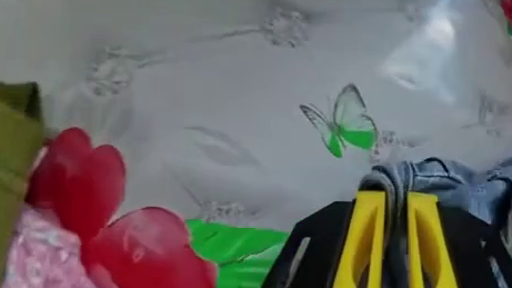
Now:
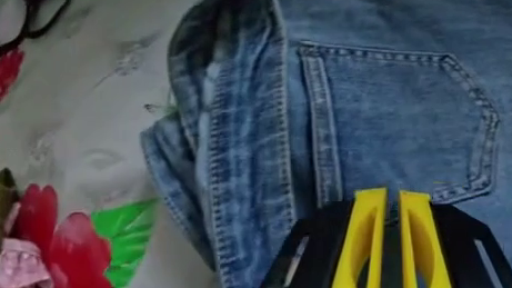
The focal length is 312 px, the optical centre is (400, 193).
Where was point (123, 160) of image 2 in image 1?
[257, 166]
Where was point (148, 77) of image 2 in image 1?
[310, 67]
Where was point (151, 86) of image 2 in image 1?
[313, 82]
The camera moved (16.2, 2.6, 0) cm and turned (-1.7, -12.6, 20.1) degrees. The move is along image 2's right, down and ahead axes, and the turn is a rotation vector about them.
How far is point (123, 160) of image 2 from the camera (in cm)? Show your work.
In image 1: (257, 166)
Lens distortion: too large to triangulate
Depth by eye ≈ 17.7 cm
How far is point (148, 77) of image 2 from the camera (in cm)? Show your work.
In image 1: (310, 67)
Lens distortion: too large to triangulate
Depth by eye ≈ 19.3 cm
